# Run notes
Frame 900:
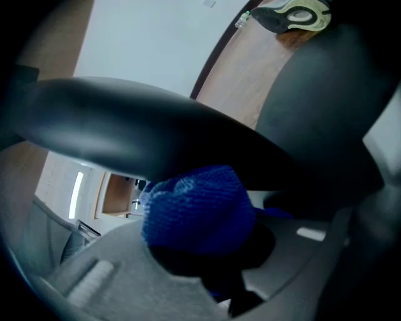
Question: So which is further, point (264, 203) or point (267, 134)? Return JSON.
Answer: {"estimate": "point (267, 134)"}

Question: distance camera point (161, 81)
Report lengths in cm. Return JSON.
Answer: {"estimate_cm": 87.9}

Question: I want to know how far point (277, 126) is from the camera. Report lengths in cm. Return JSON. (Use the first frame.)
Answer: {"estimate_cm": 15.8}

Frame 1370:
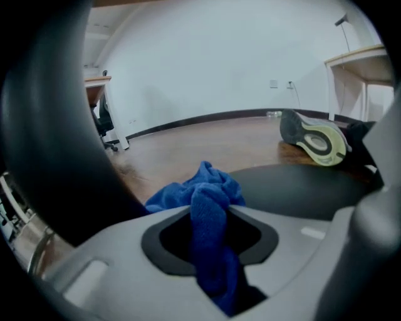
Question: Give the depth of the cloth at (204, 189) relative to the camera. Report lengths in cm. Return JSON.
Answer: {"estimate_cm": 9.6}

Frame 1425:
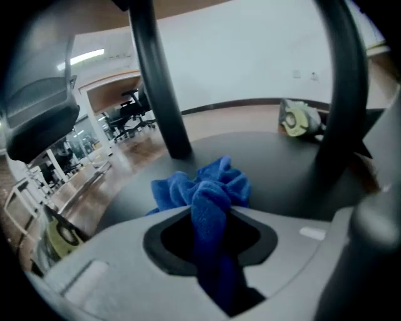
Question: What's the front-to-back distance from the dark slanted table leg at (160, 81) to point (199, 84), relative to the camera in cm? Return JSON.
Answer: {"estimate_cm": 105.2}

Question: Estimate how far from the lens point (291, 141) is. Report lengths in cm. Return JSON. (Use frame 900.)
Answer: {"estimate_cm": 12.8}

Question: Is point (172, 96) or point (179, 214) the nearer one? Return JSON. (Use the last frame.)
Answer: {"estimate": "point (179, 214)"}

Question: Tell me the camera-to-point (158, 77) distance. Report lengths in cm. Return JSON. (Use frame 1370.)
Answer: {"estimate_cm": 95.3}

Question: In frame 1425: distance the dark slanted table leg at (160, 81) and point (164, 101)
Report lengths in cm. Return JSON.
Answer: {"estimate_cm": 4.7}

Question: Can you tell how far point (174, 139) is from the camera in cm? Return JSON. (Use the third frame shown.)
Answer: {"estimate_cm": 24.3}

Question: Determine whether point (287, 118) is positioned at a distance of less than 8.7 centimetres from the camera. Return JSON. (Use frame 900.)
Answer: {"estimate": false}

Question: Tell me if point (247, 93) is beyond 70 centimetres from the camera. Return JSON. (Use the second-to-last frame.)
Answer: {"estimate": true}

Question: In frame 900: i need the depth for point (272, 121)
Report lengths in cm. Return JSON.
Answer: {"estimate_cm": 16.8}

